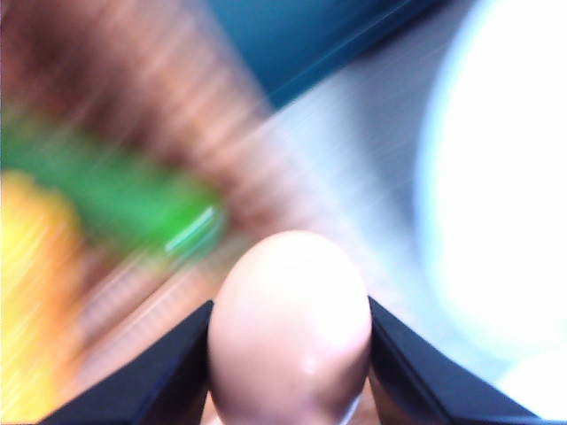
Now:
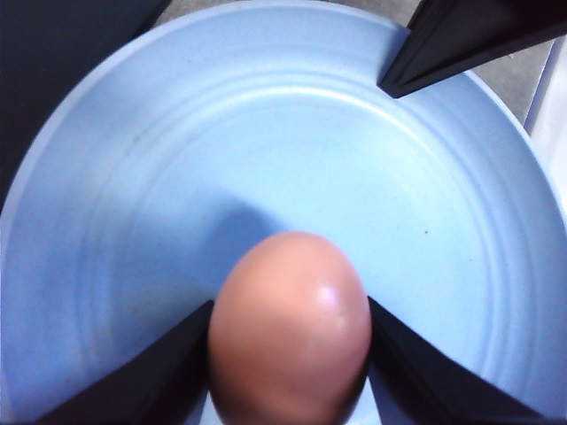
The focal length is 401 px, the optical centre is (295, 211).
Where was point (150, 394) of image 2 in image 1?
on the gripper
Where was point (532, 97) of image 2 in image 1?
out of view
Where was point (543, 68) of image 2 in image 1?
out of view
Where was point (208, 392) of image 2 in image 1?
on the gripper
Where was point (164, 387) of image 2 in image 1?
on the gripper
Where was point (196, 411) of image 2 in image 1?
on the gripper
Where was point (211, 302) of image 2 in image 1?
on the gripper
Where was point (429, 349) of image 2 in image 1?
on the gripper
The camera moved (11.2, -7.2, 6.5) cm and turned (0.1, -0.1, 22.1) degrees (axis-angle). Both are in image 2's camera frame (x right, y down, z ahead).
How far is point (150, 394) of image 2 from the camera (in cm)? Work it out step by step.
Match in image 1: it moves with the camera, so can't triangulate
Depth ~ 7.5 cm
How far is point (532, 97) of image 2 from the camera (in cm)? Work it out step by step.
Match in image 1: out of view, so can't triangulate
Depth ~ 26.3 cm
